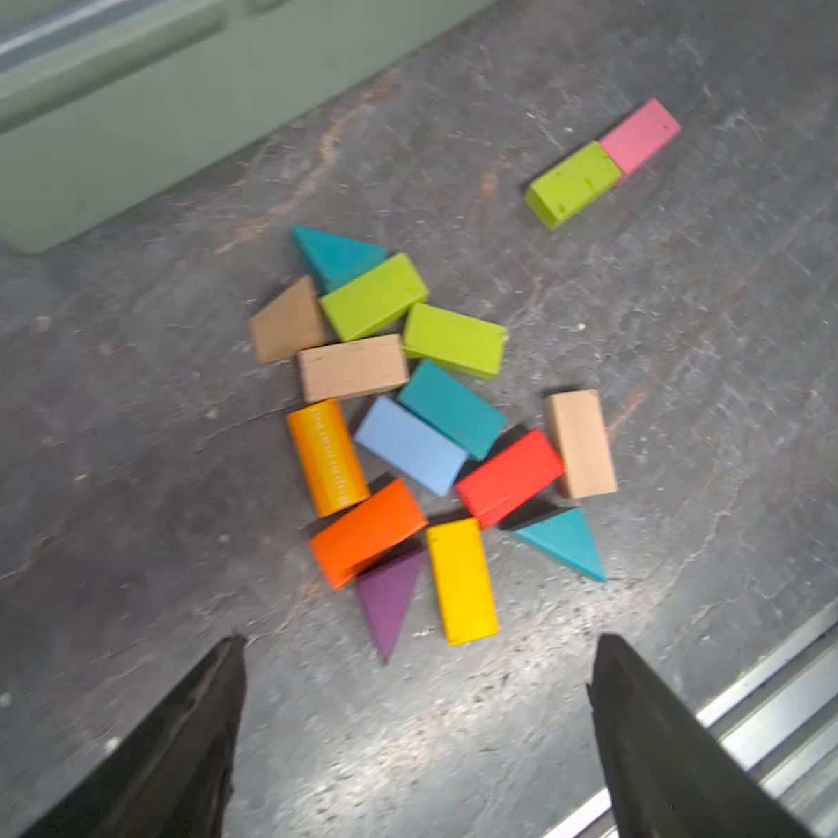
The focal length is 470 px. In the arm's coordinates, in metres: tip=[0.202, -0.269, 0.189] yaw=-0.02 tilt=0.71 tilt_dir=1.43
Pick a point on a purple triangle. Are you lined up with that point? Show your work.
Purple triangle: at (389, 601)
Spot straight below the gripper: (386, 585)
Gap right in the picture ~ 0.001 m
Gap up in the picture ~ -0.008 m
Picture right, in the arm's axes = (cos(yaw), sin(yaw)) = (cos(-0.02), sin(-0.02)) = (1.000, -0.020)
Picture up, in the arm's axes = (-sin(yaw), cos(yaw)) = (0.020, 1.000)
Move = gap right * picture right + gap up * picture up = 0.001 * (1.000, -0.020) + (-0.008) * (0.020, 1.000) = (0.001, -0.008) m
Target = tip + move = (0.202, -0.269) + (0.001, -0.008) = (0.203, -0.277) m
Distance to move = sqrt(0.001**2 + (-0.008)**2) = 0.008 m
Lined up (within 0.02 m)? 0.008 < 0.02, so yes
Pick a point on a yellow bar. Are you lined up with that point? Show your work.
Yellow bar: at (461, 582)
Spot straight below the gripper: (386, 585)
Gap right in the picture ~ 0.041 m
Gap up in the picture ~ -0.001 m
Picture right, in the arm's axes = (cos(yaw), sin(yaw)) = (cos(-0.02), sin(-0.02)) = (1.000, -0.020)
Picture up, in the arm's axes = (-sin(yaw), cos(yaw)) = (0.020, 1.000)
Move = gap right * picture right + gap up * picture up = 0.041 * (1.000, -0.020) + (-0.001) * (0.020, 1.000) = (0.041, -0.002) m
Target = tip + move = (0.202, -0.269) + (0.041, -0.002) = (0.243, -0.271) m
Distance to move = sqrt(0.041**2 + (-0.002)**2) = 0.041 m
Lined up (within 0.02 m)? 0.041 >= 0.02, so no
